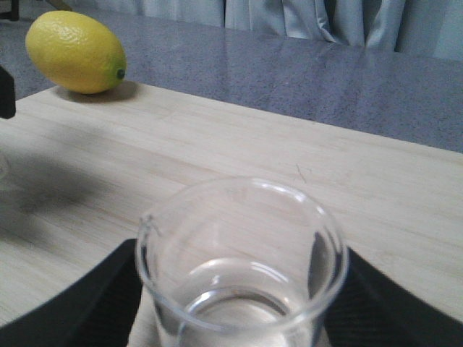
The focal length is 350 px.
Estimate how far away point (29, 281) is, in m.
0.147
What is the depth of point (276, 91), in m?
0.373
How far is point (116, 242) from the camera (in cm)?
16.4
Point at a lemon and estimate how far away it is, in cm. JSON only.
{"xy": [77, 53], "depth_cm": 27.7}
